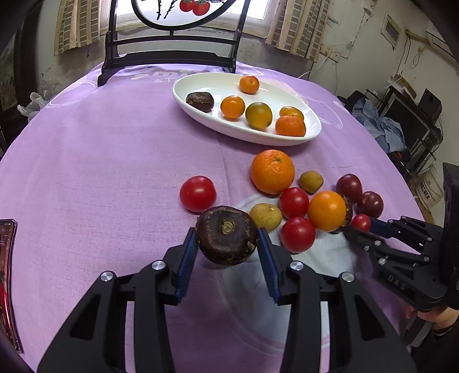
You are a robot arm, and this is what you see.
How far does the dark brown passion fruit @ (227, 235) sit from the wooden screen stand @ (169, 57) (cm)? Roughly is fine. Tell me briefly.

Around 47cm.

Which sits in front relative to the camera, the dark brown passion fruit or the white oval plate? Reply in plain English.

The dark brown passion fruit, by the look of it.

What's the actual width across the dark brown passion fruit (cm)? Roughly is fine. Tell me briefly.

Looks like 4cm.

